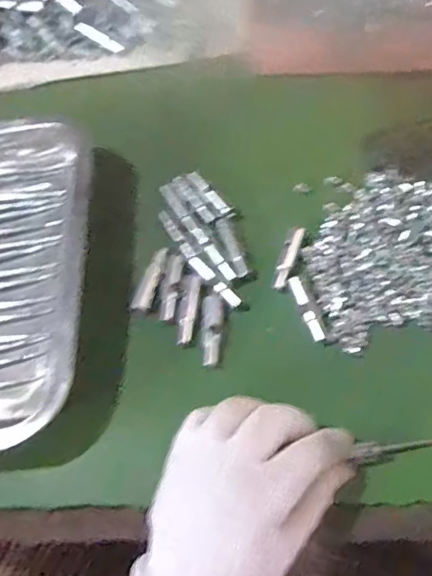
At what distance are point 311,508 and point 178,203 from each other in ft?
0.79

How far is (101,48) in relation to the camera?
52.1 cm

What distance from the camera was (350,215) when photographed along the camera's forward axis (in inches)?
15.78

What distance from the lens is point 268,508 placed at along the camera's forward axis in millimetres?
286

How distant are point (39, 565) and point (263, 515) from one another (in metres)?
0.28

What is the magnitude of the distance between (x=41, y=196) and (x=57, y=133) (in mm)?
52

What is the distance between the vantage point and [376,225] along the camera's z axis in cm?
39.3

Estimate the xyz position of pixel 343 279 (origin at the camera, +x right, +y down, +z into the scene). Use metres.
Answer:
(0.092, -0.007, 0.381)

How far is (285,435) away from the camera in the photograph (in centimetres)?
30.8

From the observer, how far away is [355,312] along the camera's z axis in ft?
1.21

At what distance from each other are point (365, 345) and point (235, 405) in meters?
0.10

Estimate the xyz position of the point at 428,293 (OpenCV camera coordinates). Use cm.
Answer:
(14.9, 0.3, 36.5)

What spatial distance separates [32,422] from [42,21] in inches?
15.28

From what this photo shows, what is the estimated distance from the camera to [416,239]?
38.3 centimetres

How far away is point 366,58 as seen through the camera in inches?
17.61

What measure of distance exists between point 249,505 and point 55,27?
0.47 metres

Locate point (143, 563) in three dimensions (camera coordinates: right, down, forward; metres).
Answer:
(-0.038, 0.153, 0.321)

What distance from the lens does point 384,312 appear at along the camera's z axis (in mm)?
367
